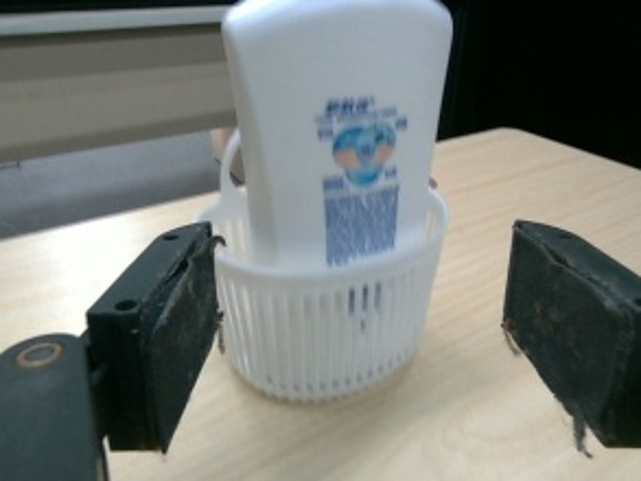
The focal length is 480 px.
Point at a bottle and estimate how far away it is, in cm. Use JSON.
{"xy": [338, 38], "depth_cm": 17.9}
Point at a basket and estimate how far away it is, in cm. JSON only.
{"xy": [320, 329], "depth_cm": 23.5}
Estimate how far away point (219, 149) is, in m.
2.16
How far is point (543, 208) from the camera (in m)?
0.47
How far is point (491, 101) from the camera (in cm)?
143.4
